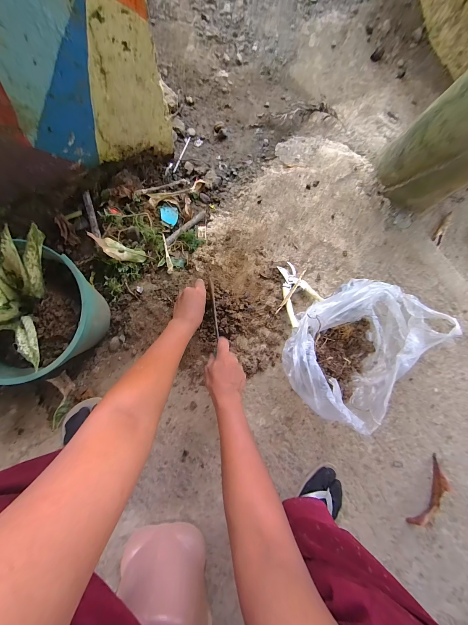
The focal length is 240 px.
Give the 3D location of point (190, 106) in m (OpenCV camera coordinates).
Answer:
(-0.128, -0.593, 0.703)

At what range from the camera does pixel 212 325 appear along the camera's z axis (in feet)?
1.788

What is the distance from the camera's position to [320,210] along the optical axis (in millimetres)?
650

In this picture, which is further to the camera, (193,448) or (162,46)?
(162,46)

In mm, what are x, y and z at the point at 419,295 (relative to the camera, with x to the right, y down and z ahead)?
(495, -45, 636)

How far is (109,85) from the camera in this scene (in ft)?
1.423

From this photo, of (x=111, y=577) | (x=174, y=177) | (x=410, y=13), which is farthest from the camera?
(x=410, y=13)

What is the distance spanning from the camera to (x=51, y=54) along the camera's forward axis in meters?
0.358

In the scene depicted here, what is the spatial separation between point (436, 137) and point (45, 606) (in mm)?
847

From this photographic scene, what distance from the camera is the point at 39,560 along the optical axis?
0.465 feet

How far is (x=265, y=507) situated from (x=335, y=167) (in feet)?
2.593

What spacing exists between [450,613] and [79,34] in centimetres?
133.4

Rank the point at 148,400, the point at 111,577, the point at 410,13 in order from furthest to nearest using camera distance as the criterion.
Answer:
the point at 410,13, the point at 111,577, the point at 148,400

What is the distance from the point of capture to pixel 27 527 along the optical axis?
0.488 ft

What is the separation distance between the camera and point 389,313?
559 millimetres

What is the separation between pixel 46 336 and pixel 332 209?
2.339 ft

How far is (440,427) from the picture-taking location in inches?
22.98

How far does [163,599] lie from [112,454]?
370 mm

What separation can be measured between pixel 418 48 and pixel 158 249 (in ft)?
3.504

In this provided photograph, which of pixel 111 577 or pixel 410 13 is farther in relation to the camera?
pixel 410 13

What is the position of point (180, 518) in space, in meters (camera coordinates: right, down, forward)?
(-0.115, 0.442, 0.495)

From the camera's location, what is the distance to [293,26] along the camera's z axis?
76.4 cm

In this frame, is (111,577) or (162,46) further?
(162,46)
